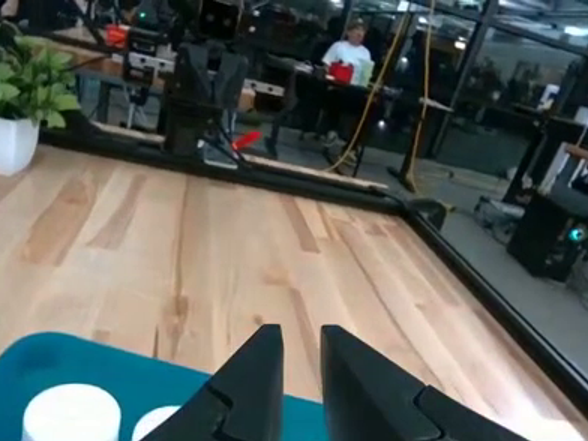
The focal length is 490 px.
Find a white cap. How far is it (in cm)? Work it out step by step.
Position in the image: (74, 413)
Endpoints: (24, 416), (120, 416)
Apparent size = 120 − 24 = 96 px
Physical size ≈ 3.4 cm
Depth = focal length × physical size ÷ apparent size = 490 × 3.4 ÷ 96 = 17.4 cm
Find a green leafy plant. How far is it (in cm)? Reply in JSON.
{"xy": [9, 80], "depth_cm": 48.3}
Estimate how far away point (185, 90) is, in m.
0.53
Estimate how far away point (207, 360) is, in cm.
35.3
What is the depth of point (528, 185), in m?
3.92
